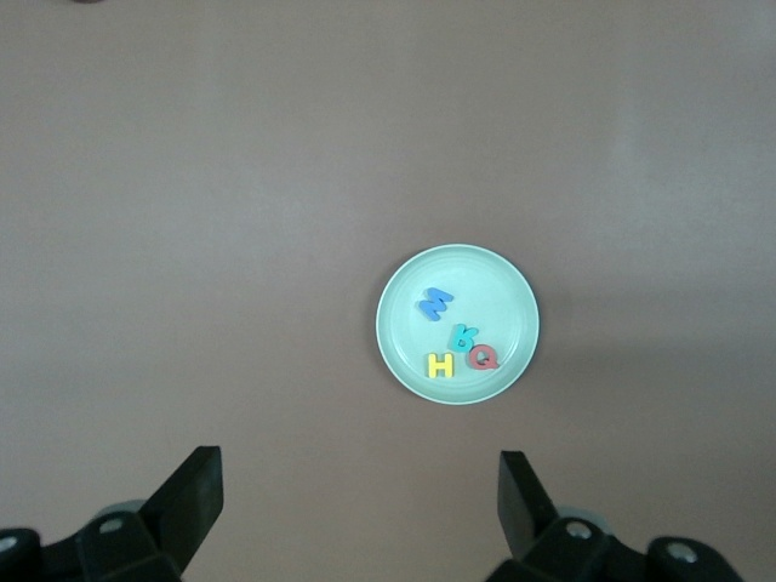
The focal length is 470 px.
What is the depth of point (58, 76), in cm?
60.4
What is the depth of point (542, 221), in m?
0.59
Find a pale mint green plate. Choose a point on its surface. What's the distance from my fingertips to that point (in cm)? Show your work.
Where the fingertips would meet: at (362, 474), depth ≈ 16.4 cm
Pale mint green plate: at (494, 302), depth ≈ 59.7 cm
Forward = object depth − fingertip depth = 59.7 − 16.4 = 43.3 cm
Right of the fingertips ≈ 14.0 cm
Down from the fingertips ≈ -5.4 cm
Straight-line distance = √(forward² + right² + down²) = √(43.3² + 14.0² + (-5.4)²) = 45.8 cm
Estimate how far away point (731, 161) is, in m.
0.57
